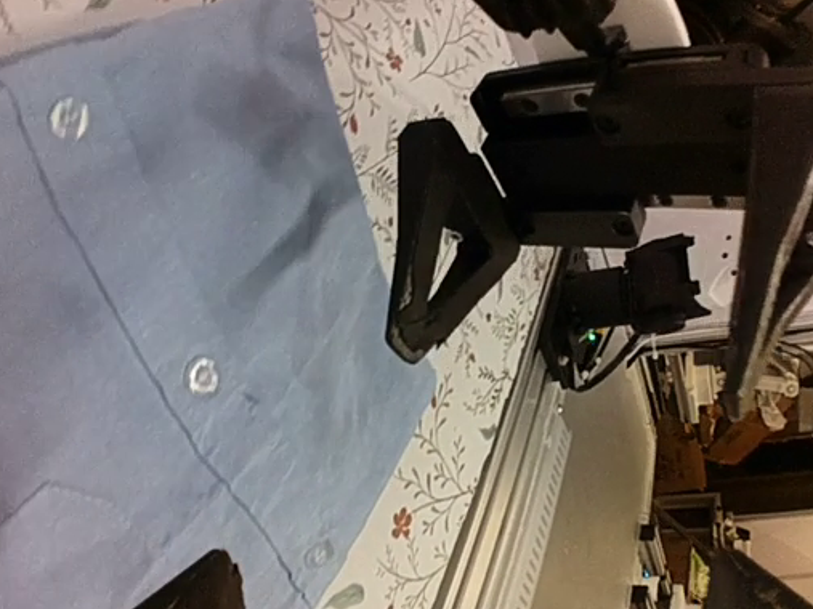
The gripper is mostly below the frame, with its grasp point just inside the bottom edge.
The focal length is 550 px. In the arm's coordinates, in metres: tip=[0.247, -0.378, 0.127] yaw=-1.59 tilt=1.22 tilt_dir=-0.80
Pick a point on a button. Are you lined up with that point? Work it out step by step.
Button: at (202, 374)
Spot straight below the gripper: (184, 529)
Gap right in the image: about 0.005 m
Gap up in the image: about 0.048 m
Image right, in the arm's axes = (cos(yaw), sin(yaw)) = (cos(-1.59), sin(-1.59)) = (-0.019, -1.000)
Image up, in the arm's axes = (-sin(yaw), cos(yaw)) = (1.000, -0.019)
Move = gap right * image right + gap up * image up = 0.005 * (-0.019, -1.000) + 0.048 * (1.000, -0.019) = (0.048, -0.006) m
Target = tip + move = (0.247, -0.378) + (0.048, -0.006) = (0.295, -0.384) m
Length of the move = sqrt(0.048^2 + (-0.006)^2) = 0.048 m
Lined up (within 0.02 m)? 0.048 >= 0.02, so no
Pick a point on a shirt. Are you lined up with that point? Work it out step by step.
Shirt: at (140, 334)
Spot straight below the gripper: (184, 529)
Gap right in the image: about -0.018 m
Gap up in the image: about 0.056 m
Image right, in the arm's axes = (cos(yaw), sin(yaw)) = (cos(-1.59), sin(-1.59)) = (-0.019, -1.000)
Image up, in the arm's axes = (-sin(yaw), cos(yaw)) = (1.000, -0.019)
Move = gap right * image right + gap up * image up = -0.018 * (-0.019, -1.000) + 0.056 * (1.000, -0.019) = (0.056, 0.017) m
Target = tip + move = (0.247, -0.378) + (0.056, 0.017) = (0.303, -0.361) m
Length of the move = sqrt(0.056^2 + 0.017^2) = 0.059 m
Lined up (within 0.02 m)? 0.059 >= 0.02, so no
